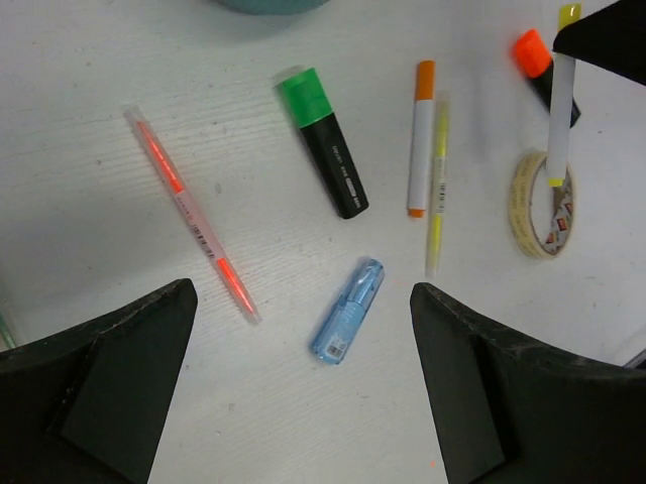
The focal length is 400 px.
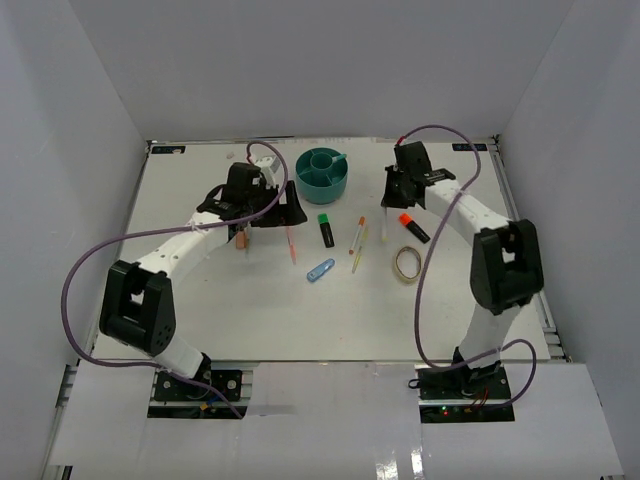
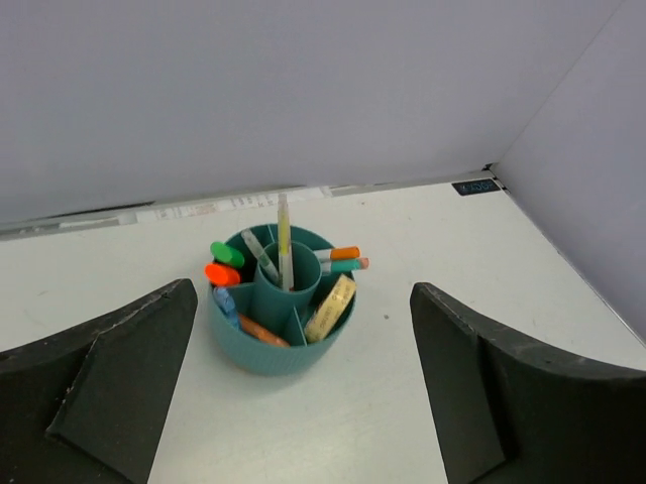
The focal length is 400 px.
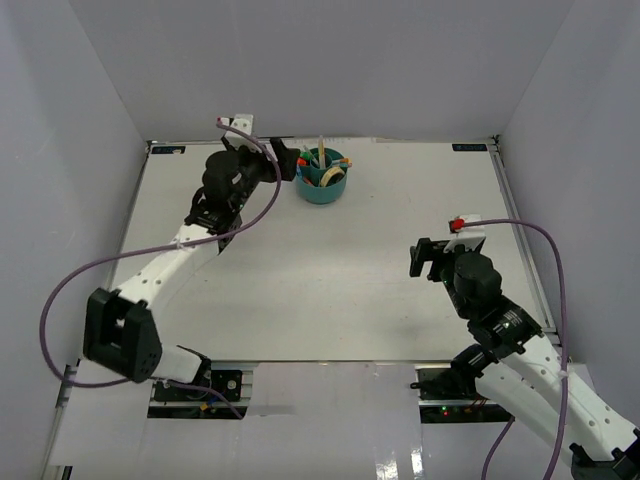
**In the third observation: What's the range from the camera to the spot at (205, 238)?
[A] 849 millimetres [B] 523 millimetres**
[B]

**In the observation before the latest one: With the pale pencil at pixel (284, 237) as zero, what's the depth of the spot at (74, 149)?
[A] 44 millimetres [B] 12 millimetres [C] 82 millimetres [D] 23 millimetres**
[C]

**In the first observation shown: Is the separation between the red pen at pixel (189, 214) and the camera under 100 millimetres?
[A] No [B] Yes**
[A]

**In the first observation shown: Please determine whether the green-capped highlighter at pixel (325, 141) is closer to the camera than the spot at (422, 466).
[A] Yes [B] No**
[A]

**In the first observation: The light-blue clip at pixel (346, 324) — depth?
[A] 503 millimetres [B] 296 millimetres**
[B]

